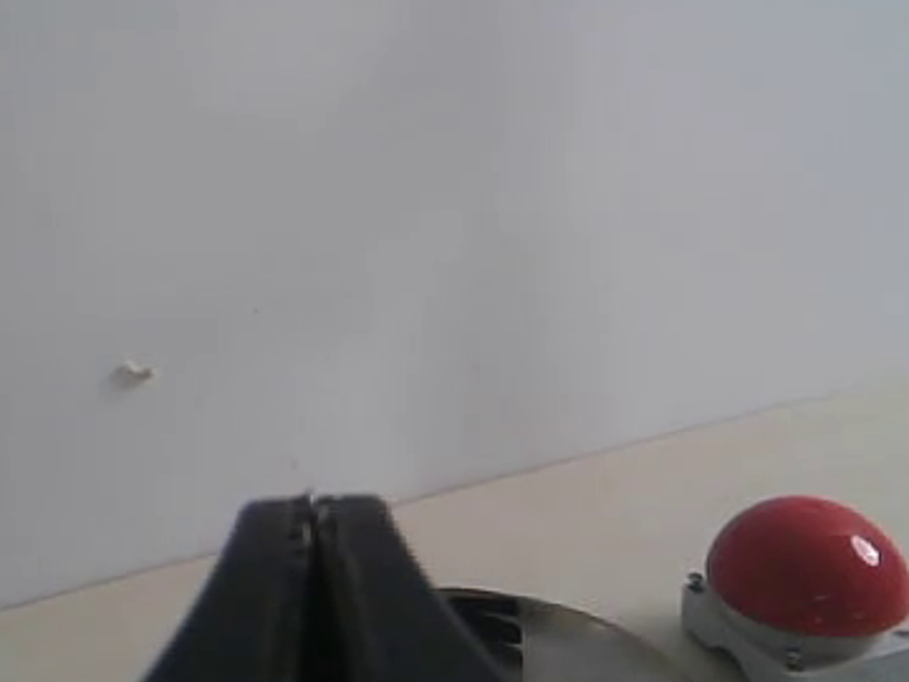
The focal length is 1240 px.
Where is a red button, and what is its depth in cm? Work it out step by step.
Location: (799, 564)
Edges: (811, 498), (811, 635)
Size in the image = 635 − 498 = 137 px
Actual size ≈ 6.4 cm
Distance = focal length × actual size ÷ size in the image = 1240 × 6.4 ÷ 137 = 57.9 cm
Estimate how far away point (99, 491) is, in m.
0.693
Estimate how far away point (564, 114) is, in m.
0.718
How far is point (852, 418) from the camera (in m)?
0.817
